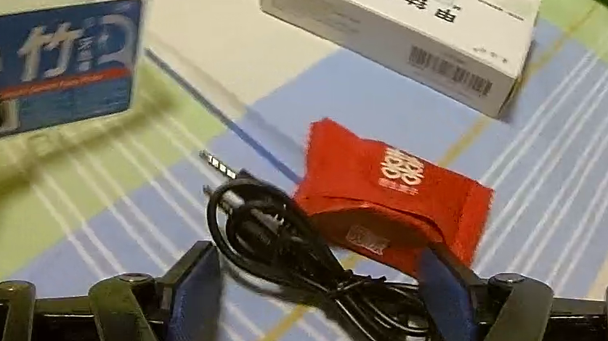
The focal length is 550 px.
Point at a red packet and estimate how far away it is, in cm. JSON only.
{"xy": [375, 199], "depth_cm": 16.1}
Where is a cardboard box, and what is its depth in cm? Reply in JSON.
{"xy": [447, 26], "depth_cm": 22.0}
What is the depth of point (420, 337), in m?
0.15
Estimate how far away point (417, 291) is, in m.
0.16
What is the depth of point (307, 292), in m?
0.16
